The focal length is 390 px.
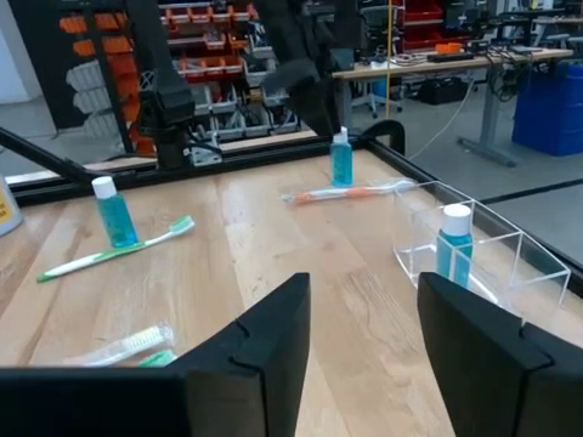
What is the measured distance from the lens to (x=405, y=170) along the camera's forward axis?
2.111 feet

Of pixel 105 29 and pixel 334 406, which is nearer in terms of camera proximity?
pixel 334 406

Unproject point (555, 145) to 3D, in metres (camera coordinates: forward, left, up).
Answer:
(2.781, -2.004, 0.559)

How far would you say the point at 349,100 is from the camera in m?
2.529

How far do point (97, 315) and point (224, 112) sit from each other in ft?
6.549

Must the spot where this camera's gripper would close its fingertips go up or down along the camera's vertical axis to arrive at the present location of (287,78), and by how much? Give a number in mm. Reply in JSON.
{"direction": "up", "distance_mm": 169}

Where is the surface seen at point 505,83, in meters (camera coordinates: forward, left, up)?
(2.830, -1.633, 1.033)

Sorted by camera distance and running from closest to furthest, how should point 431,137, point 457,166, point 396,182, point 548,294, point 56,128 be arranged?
point 548,294, point 396,182, point 457,166, point 431,137, point 56,128

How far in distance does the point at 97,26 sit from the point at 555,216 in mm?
2741

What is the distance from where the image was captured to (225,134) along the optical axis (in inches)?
88.60

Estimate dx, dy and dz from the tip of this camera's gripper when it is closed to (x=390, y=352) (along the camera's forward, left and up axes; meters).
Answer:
(0.209, -0.062, -0.092)

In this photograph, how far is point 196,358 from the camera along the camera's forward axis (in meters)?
0.062

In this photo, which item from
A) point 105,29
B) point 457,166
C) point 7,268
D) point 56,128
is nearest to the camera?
point 7,268

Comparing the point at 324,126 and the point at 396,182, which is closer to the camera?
the point at 324,126

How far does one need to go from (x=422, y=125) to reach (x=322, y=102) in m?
3.766

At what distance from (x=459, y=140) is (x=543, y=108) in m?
0.673

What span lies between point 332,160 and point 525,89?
304.8 cm

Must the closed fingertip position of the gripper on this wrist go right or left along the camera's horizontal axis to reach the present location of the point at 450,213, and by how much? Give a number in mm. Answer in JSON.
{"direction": "right", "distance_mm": 116}

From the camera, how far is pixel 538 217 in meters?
2.047

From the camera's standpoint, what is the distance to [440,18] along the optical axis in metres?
4.371

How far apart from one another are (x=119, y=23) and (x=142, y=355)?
7.758 ft

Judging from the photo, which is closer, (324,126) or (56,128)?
(324,126)

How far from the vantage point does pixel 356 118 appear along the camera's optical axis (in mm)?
3956

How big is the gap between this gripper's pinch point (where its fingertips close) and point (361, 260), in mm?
338

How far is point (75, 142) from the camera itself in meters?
3.608

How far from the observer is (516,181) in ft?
8.214

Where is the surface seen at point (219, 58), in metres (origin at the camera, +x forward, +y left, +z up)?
(2.173, 0.388, 0.872)
